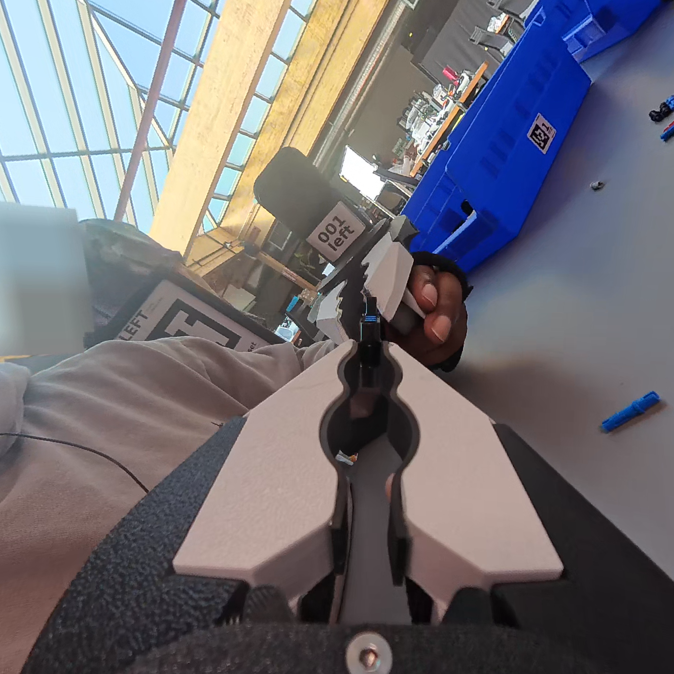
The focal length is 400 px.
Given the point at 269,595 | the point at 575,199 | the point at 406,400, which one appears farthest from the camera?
the point at 575,199

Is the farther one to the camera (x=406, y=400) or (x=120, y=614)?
(x=406, y=400)

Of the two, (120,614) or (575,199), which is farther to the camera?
(575,199)

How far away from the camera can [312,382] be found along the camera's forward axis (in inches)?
4.26

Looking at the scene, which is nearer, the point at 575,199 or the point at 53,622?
the point at 53,622

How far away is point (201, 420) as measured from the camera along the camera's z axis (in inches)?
14.83

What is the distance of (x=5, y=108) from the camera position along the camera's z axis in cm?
568.9

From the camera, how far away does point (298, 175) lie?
0.293 metres

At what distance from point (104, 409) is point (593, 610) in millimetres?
360

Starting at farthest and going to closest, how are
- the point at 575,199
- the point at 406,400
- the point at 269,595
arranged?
the point at 575,199
the point at 406,400
the point at 269,595

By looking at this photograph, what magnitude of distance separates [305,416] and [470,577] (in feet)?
0.166

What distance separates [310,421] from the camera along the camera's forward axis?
9.3cm

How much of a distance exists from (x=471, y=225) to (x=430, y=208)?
224mm

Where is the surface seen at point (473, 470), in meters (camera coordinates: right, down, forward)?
(0.028, 0.028, 0.076)

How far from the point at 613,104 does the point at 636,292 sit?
0.299 meters

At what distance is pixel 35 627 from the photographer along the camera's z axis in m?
0.208

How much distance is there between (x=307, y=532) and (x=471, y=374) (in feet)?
0.892

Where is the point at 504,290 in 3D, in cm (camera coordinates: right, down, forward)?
(15.4, -4.0, 35.8)

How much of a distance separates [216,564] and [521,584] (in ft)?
0.159

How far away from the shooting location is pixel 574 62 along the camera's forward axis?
0.493m

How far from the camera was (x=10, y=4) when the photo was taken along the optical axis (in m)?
5.485

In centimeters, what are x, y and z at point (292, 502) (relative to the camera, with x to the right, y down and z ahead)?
(-0.8, 3.1, 7.3)

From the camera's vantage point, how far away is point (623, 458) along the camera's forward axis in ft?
0.473
